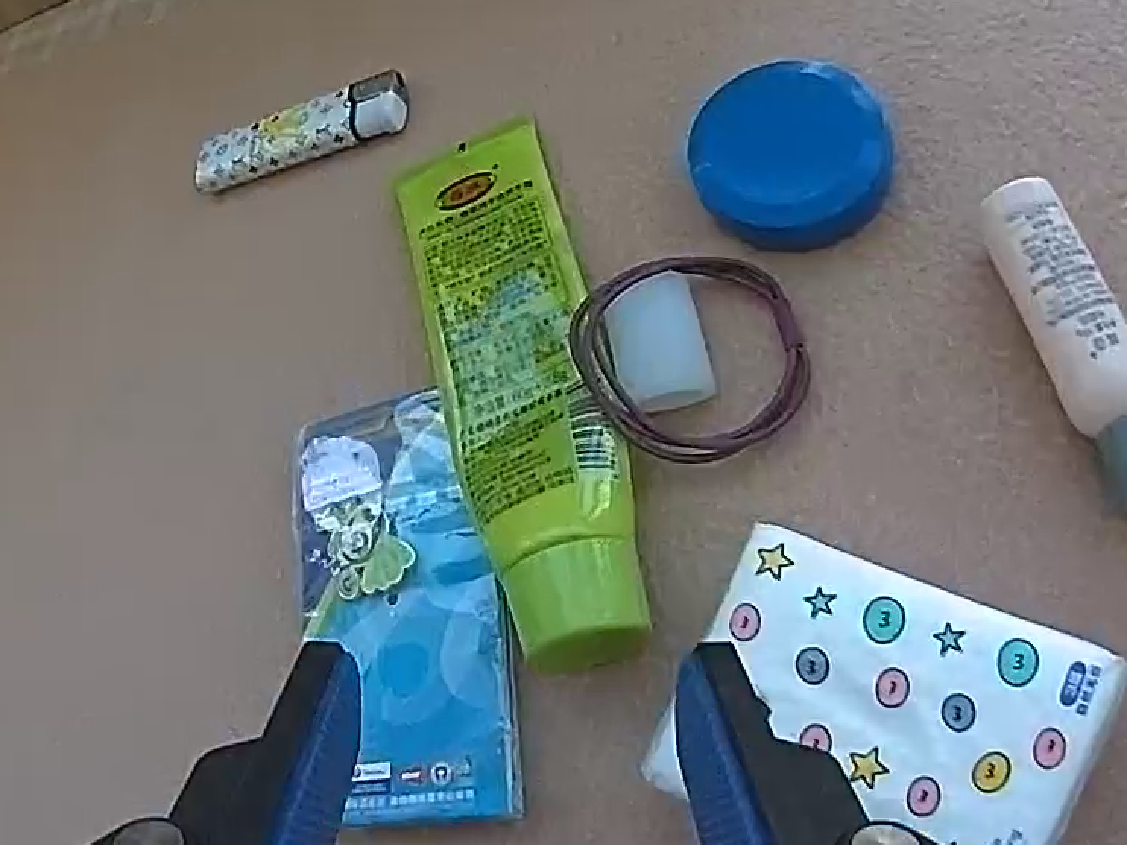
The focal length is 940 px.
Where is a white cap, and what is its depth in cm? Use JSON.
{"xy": [684, 353], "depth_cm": 20.6}
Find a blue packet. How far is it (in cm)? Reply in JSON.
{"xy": [410, 632], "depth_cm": 21.6}
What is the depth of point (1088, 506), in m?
0.165
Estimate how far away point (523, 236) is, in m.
0.237
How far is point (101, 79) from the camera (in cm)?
39.4
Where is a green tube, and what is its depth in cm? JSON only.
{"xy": [517, 421], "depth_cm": 21.5}
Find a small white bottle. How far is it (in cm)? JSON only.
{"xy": [1071, 338], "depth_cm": 16.0}
